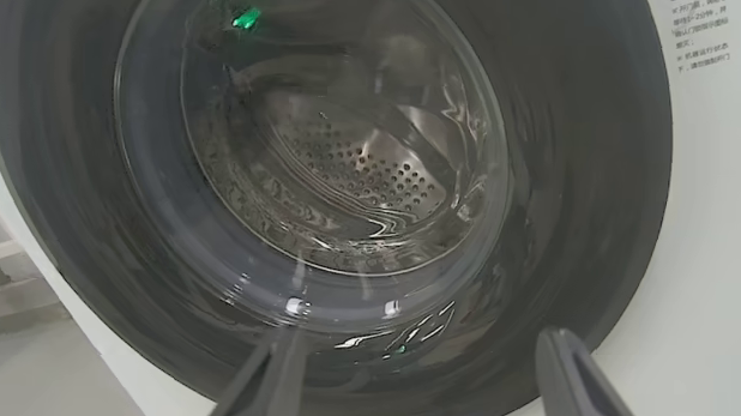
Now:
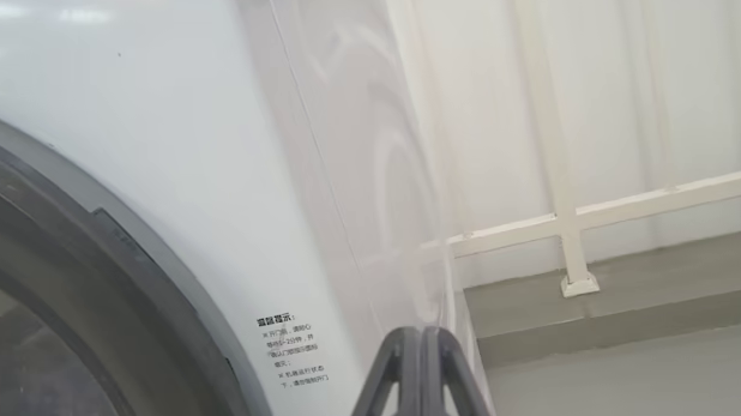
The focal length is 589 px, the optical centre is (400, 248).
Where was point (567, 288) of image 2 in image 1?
hidden
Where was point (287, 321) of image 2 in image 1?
out of view
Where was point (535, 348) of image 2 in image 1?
hidden
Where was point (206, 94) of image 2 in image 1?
out of view
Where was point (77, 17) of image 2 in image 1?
out of view
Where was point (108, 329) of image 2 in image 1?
out of view
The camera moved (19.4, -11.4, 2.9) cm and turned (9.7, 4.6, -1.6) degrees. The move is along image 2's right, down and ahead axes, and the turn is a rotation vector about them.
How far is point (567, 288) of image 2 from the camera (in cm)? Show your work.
In image 1: hidden, so can't triangulate
Depth by eye ≈ 110.3 cm
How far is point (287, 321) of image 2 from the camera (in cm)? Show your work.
In image 1: out of view, so can't triangulate
Depth by eye ≈ 30.4 cm
